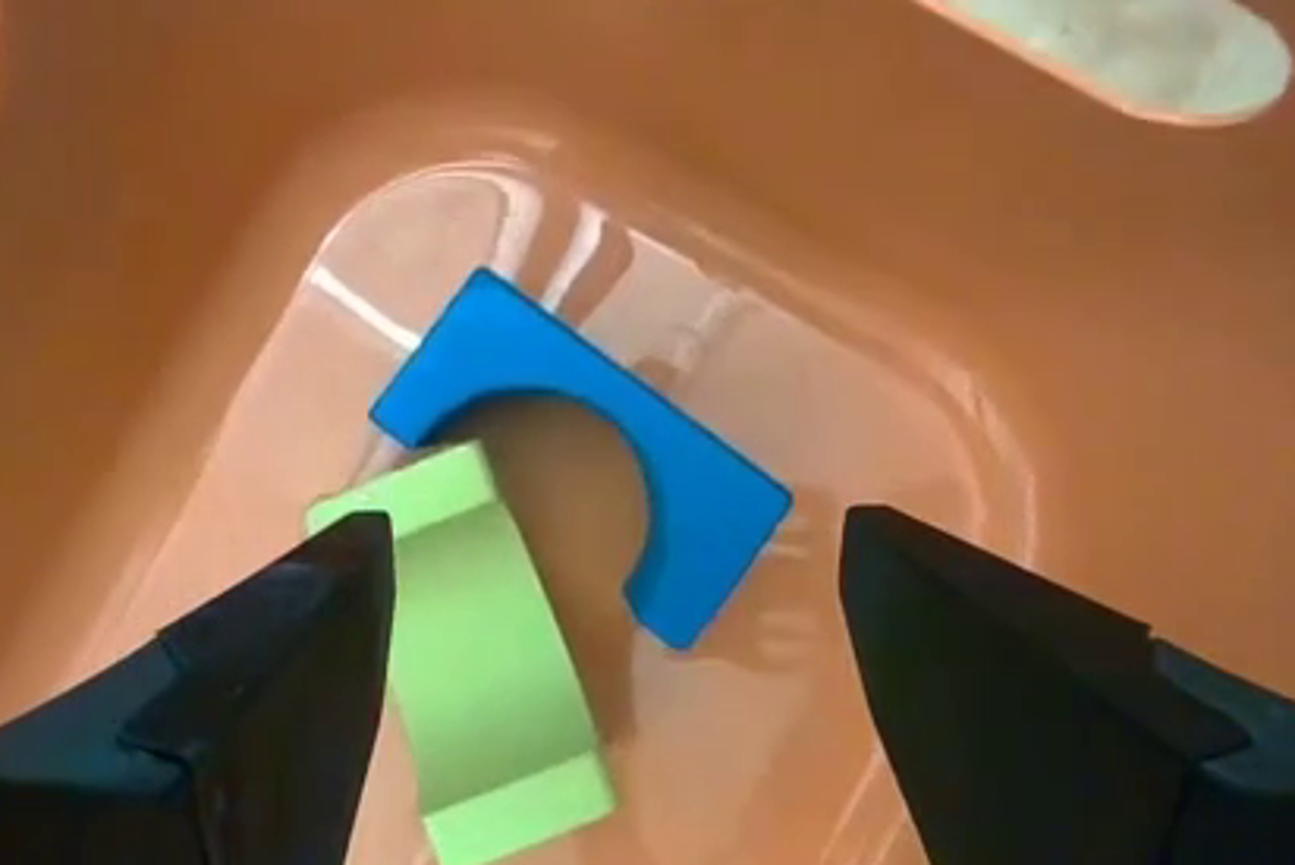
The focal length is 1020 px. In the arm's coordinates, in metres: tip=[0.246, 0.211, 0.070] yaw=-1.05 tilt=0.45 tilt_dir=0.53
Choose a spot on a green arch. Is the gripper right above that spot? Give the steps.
Green arch: pixel (473, 649)
Spot straight below the gripper: (589, 541)
Gap right in the image: about -0.019 m
Gap up in the image: about -0.015 m
Image right, in the arm's axes = (cos(yaw), sin(yaw)) = (cos(-1.05), sin(-1.05)) = (0.498, -0.867)
Image up, in the arm's axes = (-sin(yaw), cos(yaw)) = (0.867, 0.498)
Move = gap right * image right + gap up * image up = -0.019 * (0.498, -0.867) + (-0.015) * (0.867, 0.498) = (-0.022, 0.009) m
Target = tip + move = (0.246, 0.211) + (-0.022, 0.009) = (0.224, 0.220) m
Length of the move = sqrt((-0.022)^2 + 0.009^2) = 0.024 m
Lined up (within 0.02 m)? 0.024 >= 0.02, so no
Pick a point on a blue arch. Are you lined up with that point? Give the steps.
Blue arch: pixel (620, 379)
Spot straight below the gripper: (589, 541)
Gap right in the image: about 0.003 m
Gap up in the image: about 0.026 m
Image right, in the arm's axes = (cos(yaw), sin(yaw)) = (cos(-1.05), sin(-1.05)) = (0.498, -0.867)
Image up, in the arm's axes = (-sin(yaw), cos(yaw)) = (0.867, 0.498)
Move = gap right * image right + gap up * image up = 0.003 * (0.498, -0.867) + 0.026 * (0.867, 0.498) = (0.024, 0.010) m
Target = tip + move = (0.246, 0.211) + (0.024, 0.010) = (0.270, 0.221) m
Length of the move = sqrt(0.024^2 + 0.010^2) = 0.026 m
Lined up (within 0.02 m)? 0.026 >= 0.02, so no
